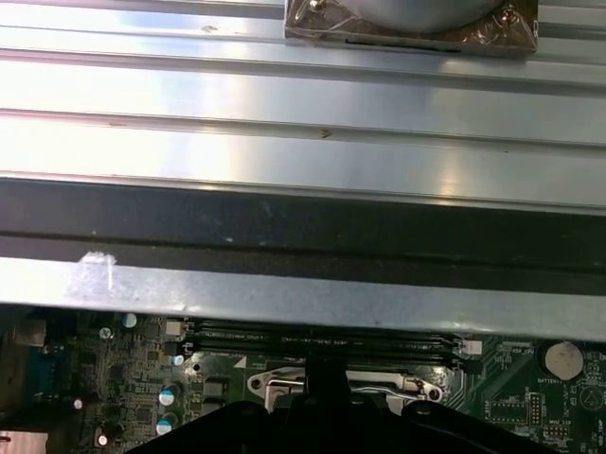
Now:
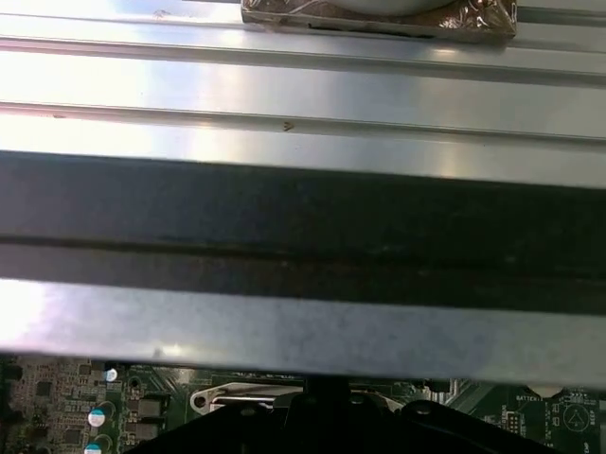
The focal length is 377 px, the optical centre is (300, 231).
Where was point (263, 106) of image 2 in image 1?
[304, 115]
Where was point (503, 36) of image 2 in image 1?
[524, 51]
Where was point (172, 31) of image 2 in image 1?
[219, 45]
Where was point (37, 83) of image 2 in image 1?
[96, 94]
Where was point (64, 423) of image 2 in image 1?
[135, 402]
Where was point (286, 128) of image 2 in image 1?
[324, 135]
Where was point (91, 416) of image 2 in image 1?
[161, 396]
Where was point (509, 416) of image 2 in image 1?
[532, 396]
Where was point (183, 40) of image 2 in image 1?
[229, 53]
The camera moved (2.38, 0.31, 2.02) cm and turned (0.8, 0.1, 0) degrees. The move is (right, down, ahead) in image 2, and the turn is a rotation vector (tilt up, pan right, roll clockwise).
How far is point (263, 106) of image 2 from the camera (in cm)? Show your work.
Same point in image 1: (304, 115)
Lens distortion: small
Without the rotation = (304, 115) rotated by (-0.8, -0.1, 0) degrees = (303, 121)
Parallax in x = 303 - 263 = 40 px
Pixels from centre = 303 - 300 = 3 px
Depth = (focal length * move right - pixels from centre * move ahead) / parallax = (377 * 2.38 - 3 * 2.02) / 40 = (897.26 - 6.06) / 40 = 891.2 / 40 = 22.3 cm
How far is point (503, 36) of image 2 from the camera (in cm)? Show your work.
Same point in image 1: (524, 51)
Lens distortion: small
Without the rotation = (524, 51) rotated by (-0.8, -0.1, 0) degrees = (522, 58)
Parallax in y = 58 - 36 = 22 px
Pixels from centre = 58 - 231 = -173 px
Depth = (focal length * move down - pixels from centre * move ahead) / parallax = (377 * 0.31 - (-173) * 2.02) / 22 = (116.87 - (-349.46)) / 22 = 466.33 / 22 = 21.2 cm
